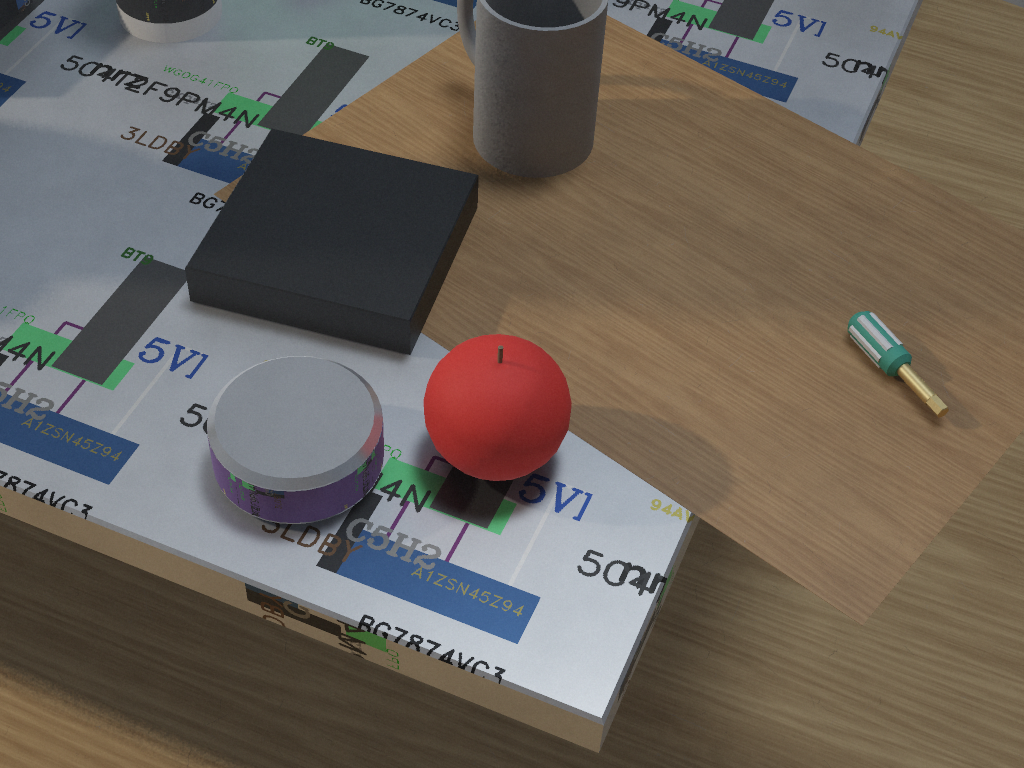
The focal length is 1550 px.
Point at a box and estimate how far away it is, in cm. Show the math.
Pixel: (335, 240)
Opposite edges: (221, 210), (450, 266)
Size in pixels = √((450 - 221)² + (266 - 210)²) = 236 px
Physical size ≈ 13.0 cm
Depth = focal length × physical size / size in pixels = 1550 × 13.0 / 236 = 85.4 cm
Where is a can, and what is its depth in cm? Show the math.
Pixel: (296, 439)
Opposite edges: (208, 440), (383, 440)
Size in pixels = 383 - 208 = 175 px
Physical size ≈ 8.3 cm
Depth = focal length × physical size / size in pixels = 1550 × 8.3 / 175 = 73.5 cm
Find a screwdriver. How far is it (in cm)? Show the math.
Pixel: (891, 356)
Opposite edges: (853, 315), (945, 414)
Size in pixels = √((945 - 853)² + (414 - 315)²) = 135 px
Physical size ≈ 7.5 cm
Depth = focal length × physical size / size in pixels = 1550 × 7.5 / 135 = 86.1 cm
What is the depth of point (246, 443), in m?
0.737
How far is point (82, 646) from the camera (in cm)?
138.9
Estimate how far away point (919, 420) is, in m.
0.810
